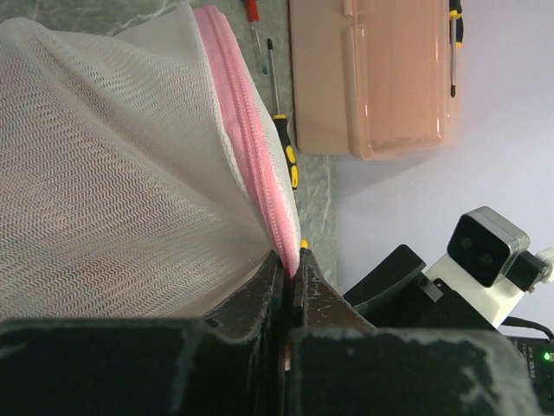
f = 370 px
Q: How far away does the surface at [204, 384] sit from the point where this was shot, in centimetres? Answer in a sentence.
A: From where the picture was taken, the surface at [204, 384] is about 3.8 centimetres away.
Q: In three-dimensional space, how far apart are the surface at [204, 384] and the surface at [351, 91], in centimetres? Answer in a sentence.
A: Measured in 3D, the distance from the surface at [204, 384] to the surface at [351, 91] is 48.4 centimetres.
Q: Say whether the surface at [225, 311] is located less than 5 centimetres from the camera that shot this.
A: no
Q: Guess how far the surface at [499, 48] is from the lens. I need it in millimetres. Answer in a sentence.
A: From where the picture was taken, the surface at [499, 48] is about 582 millimetres away.
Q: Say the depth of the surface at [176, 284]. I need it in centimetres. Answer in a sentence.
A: The surface at [176, 284] has a depth from the camera of 15.2 centimetres.
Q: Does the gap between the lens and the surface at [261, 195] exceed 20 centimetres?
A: no
